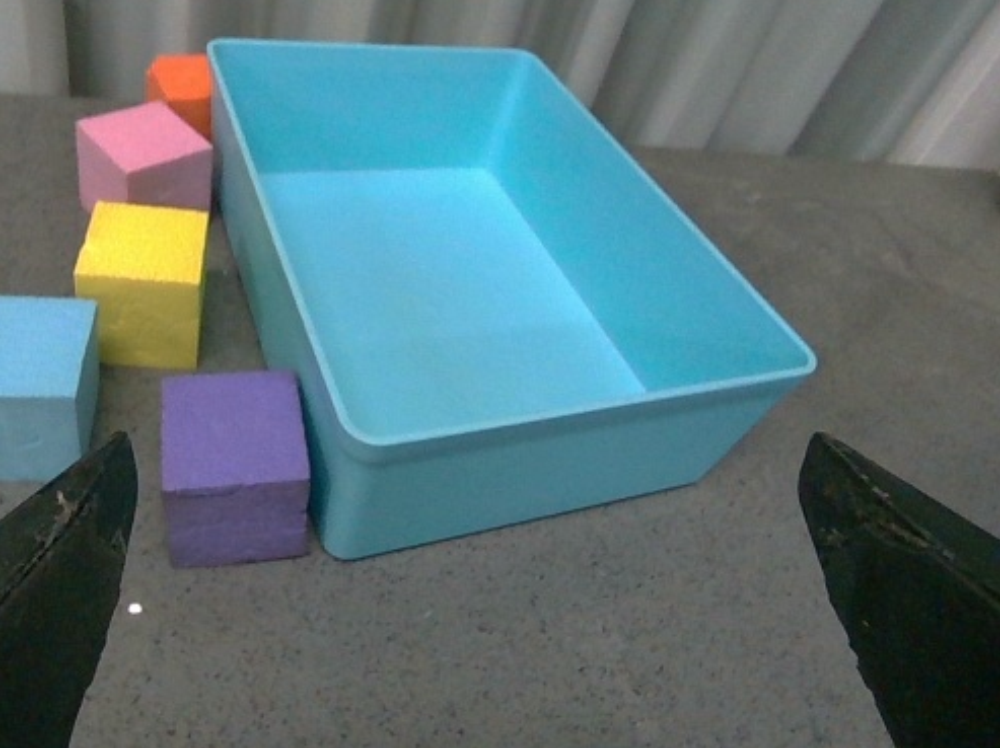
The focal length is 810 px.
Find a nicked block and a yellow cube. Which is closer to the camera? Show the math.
Nicked block: pixel (13, 390), depth: about 32.6 cm
Yellow cube: pixel (138, 264), depth: about 38.8 cm
Compare the depths: 32.6 < 38.8
Closer: nicked block
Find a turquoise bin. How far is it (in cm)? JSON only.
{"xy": [510, 329], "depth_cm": 50.0}
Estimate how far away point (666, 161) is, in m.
0.728
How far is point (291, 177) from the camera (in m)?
0.582
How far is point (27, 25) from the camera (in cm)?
57.6
